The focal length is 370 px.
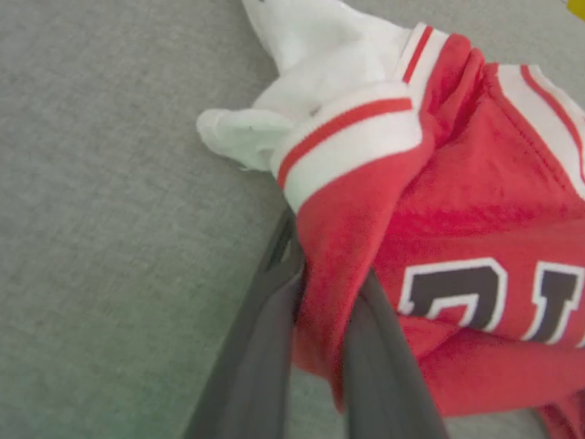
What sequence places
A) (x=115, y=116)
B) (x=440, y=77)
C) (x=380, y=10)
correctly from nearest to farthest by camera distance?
(x=115, y=116) < (x=440, y=77) < (x=380, y=10)

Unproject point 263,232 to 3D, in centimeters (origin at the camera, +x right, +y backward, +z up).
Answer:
(-1.1, -13.7, -0.4)

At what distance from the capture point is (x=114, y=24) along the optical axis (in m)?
0.15

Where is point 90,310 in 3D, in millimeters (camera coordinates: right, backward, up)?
(-62, -116, -28)

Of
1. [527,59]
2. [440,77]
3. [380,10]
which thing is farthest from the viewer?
[527,59]

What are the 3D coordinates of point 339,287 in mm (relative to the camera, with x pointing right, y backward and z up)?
(10, -80, -14)

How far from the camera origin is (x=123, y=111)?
13.8cm

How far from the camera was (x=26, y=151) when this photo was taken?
125 millimetres

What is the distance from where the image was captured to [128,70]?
14.4 cm

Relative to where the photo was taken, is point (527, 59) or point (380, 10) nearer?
point (380, 10)

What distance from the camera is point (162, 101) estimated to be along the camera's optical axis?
144 millimetres

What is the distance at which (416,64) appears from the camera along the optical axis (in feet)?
0.53

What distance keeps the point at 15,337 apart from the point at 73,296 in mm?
18

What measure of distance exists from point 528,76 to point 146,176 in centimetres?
18.0

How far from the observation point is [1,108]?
12.8cm

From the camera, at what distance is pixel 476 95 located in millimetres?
164

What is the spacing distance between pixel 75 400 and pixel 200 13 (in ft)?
0.52

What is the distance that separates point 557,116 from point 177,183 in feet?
0.56

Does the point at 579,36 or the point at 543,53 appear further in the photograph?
the point at 579,36

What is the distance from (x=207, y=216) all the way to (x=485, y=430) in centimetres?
13.3

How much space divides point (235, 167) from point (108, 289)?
0.199 ft

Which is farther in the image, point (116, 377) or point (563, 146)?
point (563, 146)

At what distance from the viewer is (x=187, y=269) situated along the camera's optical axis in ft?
0.41
